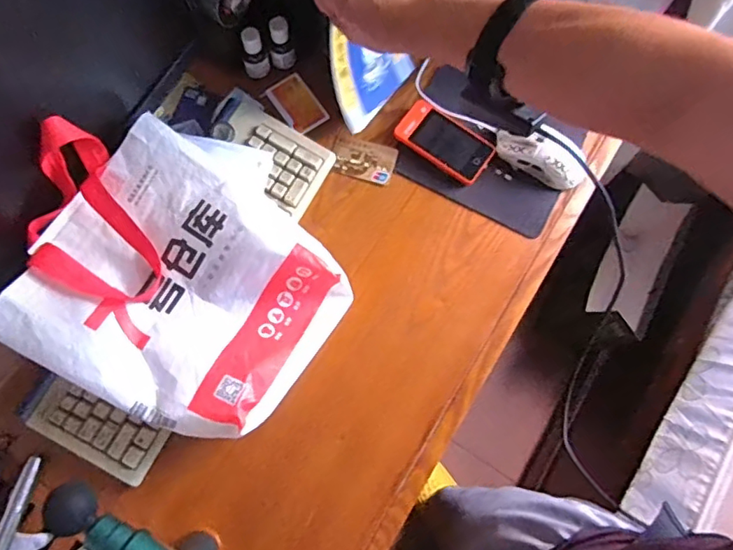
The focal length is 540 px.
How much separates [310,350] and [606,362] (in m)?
0.867

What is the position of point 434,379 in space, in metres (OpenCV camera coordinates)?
(0.080, 0.126, 0.671)

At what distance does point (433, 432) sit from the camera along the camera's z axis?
652 mm

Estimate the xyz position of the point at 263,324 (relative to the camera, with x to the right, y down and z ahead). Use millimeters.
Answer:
(-119, 55, 609)

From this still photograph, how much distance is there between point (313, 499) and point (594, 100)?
50.8 cm

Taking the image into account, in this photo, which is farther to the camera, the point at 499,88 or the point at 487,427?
the point at 487,427

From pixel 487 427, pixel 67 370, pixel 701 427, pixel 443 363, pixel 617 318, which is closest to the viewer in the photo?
pixel 67 370

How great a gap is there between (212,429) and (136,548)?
0.398ft

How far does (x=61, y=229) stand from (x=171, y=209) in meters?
0.118

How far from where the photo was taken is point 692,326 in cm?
108.9

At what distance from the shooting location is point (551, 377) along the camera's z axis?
135.5 centimetres

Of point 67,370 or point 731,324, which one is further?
point 731,324

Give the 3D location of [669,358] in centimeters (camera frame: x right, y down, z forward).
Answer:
(59.8, 16.4, 113.4)

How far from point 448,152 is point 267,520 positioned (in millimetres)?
505

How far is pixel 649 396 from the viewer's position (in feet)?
3.880

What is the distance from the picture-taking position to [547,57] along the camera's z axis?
0.374 m

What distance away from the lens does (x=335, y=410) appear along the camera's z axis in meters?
0.650

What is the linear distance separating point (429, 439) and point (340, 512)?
0.434ft

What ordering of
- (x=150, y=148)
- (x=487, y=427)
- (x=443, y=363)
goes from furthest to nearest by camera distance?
(x=487, y=427) > (x=443, y=363) > (x=150, y=148)

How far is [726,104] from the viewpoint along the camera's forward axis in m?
0.305

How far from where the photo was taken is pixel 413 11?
1.507ft

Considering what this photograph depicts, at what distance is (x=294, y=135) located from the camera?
0.695m

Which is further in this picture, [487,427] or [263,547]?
[487,427]
